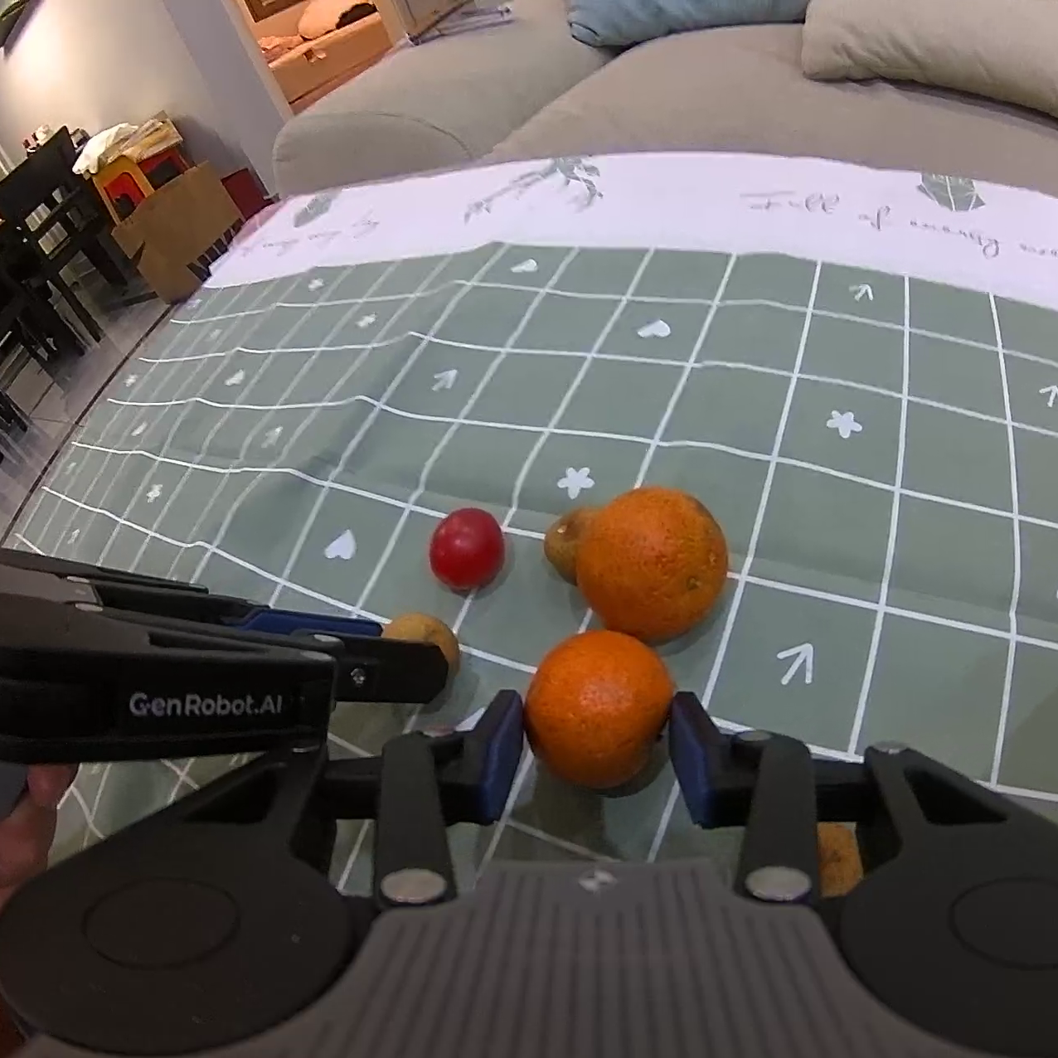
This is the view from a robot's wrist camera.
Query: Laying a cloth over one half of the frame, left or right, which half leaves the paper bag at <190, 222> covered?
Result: left
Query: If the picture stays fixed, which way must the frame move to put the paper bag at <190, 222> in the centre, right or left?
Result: left
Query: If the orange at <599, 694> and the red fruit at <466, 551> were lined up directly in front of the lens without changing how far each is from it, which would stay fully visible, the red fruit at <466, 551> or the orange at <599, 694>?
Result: the orange
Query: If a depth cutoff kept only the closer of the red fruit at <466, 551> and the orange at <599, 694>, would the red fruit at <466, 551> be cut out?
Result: yes
